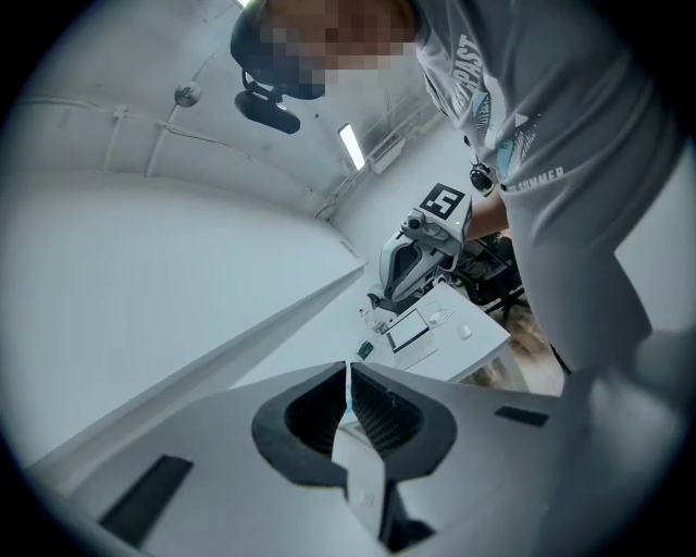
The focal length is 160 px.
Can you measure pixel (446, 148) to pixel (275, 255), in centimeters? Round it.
Approximately 429cm
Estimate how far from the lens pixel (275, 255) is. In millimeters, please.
Approximately 1426mm
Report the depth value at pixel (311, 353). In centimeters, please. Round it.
Approximately 103cm
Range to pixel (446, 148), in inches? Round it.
Approximately 111in
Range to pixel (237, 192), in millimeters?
Approximately 1798mm
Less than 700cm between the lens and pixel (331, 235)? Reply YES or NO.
YES
